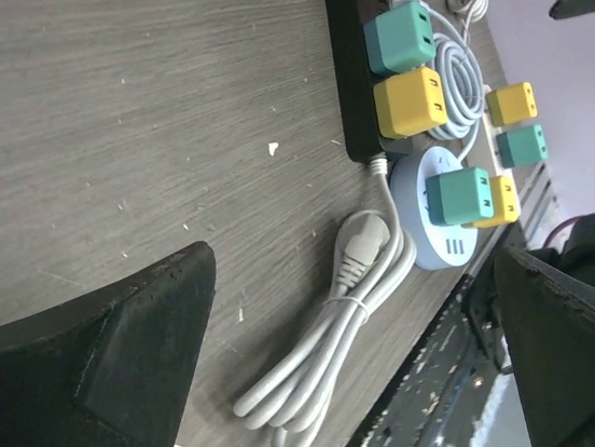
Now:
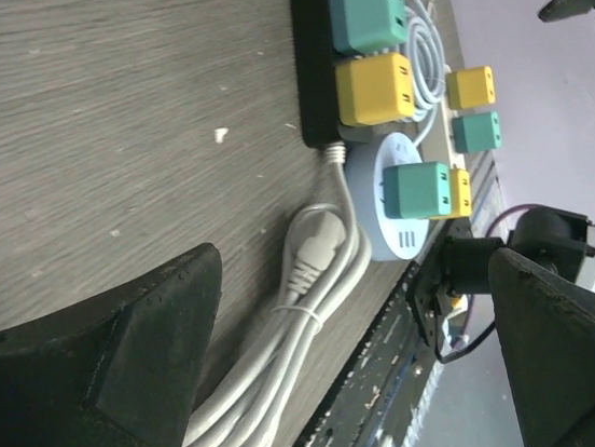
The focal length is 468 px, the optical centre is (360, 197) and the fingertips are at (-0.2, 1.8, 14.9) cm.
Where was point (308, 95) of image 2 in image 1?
[350, 113]
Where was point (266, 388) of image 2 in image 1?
[314, 368]
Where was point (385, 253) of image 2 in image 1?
[434, 260]
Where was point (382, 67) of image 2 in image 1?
[412, 80]
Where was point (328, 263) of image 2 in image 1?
[373, 259]
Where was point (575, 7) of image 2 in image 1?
[585, 3]
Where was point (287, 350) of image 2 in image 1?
[336, 332]
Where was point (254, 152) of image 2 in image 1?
[304, 164]
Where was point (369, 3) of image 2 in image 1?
[398, 27]
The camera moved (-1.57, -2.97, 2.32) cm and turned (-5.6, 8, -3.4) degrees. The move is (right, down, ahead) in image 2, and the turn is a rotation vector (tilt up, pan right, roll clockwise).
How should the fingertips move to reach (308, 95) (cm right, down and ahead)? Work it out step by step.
Match in image 1: (350, 113)
Lens distortion: small
With the camera's turn undone = (350, 113) rotated by (5.6, -8, 3.4) degrees = (290, 61)
Shift in y = 61 − 95 = -34 px
Pixels from centre = 61 − 197 = -136 px
Depth = (focal length × move down − pixels from centre × move ahead) ÷ shift = (468 × (-2.97) − (-136) × 2.32) ÷ (-34) = (-1389.96 − (-315.52)) ÷ (-34) = -1074.44 ÷ (-34) = 31.6 cm
Right of the camera = (x − centre x) × depth ÷ focal length = (308 − 360) × 31.6 ÷ 468 = -3.5 cm
Down from the camera = (y − centre y) × depth ÷ focal length = (95 − 197) × 31.6 ÷ 468 = -6.9 cm
From the fingertips = (right, down, depth) − fingertips = (-3.5, -6.9, 31.6) − (-0.2, 1.8, 14.9) = (-3.3, -8.7, 16.7) cm
Would closing now pinch that exact spot? no
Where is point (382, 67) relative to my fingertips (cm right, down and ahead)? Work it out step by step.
Match in image 1: (412, 80)
Lens distortion: small
With the camera's turn undone = (412, 80) rotated by (5.6, -8, 3.4) degrees = (355, 32)
Shift in y = 32 − 67 = -35 px
Pixels from centre = 32 − 197 = -165 px
Depth = (focal length × move down − pixels from centre × move ahead) ÷ shift = (468 × (-2.97) − (-165) × 2.32) ÷ (-35) = (-1389.96 − (-382.8)) ÷ (-35) = -1007.16 ÷ (-35) = 28.8 cm
Right of the camera = (x − centre x) × depth ÷ focal length = (382 − 360) × 28.8 ÷ 468 = 1.4 cm
Down from the camera = (y − centre y) × depth ÷ focal length = (67 − 197) × 28.8 ÷ 468 = -8.0 cm
From the fingertips = (right, down, depth) − fingertips = (1.4, -8.0, 28.8) − (-0.2, 1.8, 14.9) = (1.6, -9.8, 13.9) cm
Would closing now pinch that exact spot? no
